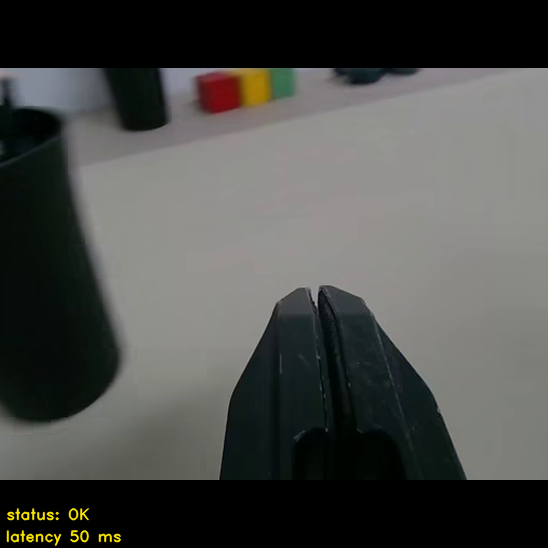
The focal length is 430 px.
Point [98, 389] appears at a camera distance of 19 cm.
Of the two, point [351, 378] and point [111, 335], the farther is point [111, 335].
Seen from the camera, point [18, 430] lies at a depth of 18 cm.
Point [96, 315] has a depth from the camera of 18 cm.
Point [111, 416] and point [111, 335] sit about 4 cm from each other.
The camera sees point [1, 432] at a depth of 18 cm.
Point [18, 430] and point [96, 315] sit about 6 cm from each other.
